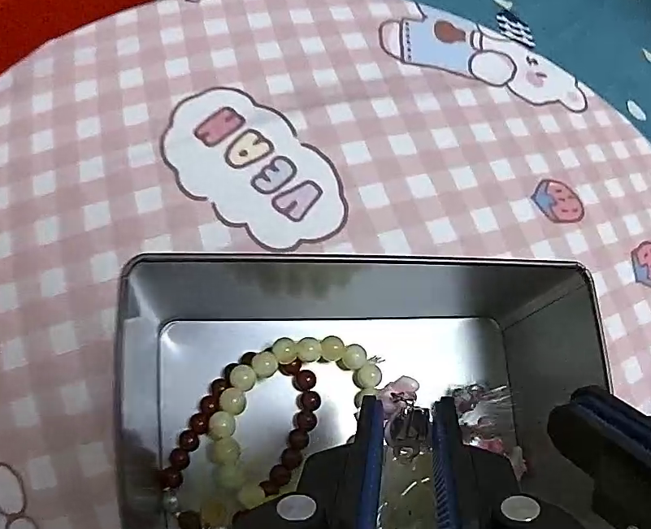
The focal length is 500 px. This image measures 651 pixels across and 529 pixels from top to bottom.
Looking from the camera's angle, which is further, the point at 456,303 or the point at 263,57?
the point at 263,57

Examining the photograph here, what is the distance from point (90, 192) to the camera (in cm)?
19.9

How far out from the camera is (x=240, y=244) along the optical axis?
0.202 m

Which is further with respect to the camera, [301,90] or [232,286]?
[301,90]

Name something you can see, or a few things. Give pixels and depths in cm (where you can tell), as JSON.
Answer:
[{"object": "small dark-and-silver charm", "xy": [406, 427], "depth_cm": 12.0}, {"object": "round table", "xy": [81, 154], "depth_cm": 20.5}, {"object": "pale yellow-green bead bracelet", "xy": [276, 351]}]

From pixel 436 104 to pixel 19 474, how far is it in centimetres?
25.6

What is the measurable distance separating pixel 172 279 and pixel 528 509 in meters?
0.109

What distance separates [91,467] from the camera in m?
0.161

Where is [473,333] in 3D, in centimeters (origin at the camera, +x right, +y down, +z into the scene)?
(6.1, 2.9, 20.0)

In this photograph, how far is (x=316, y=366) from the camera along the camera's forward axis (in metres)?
0.185

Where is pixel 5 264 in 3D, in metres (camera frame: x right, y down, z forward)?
(-0.138, -0.002, 0.182)

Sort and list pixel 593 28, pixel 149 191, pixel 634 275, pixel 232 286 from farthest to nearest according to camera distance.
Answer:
pixel 593 28
pixel 634 275
pixel 149 191
pixel 232 286

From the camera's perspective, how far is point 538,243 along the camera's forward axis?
0.742ft

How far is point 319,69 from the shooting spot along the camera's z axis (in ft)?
0.794

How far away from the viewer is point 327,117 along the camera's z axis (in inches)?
9.12

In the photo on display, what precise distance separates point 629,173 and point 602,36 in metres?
0.702

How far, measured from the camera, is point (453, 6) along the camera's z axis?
27.33 inches

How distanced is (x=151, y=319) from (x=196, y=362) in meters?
0.030
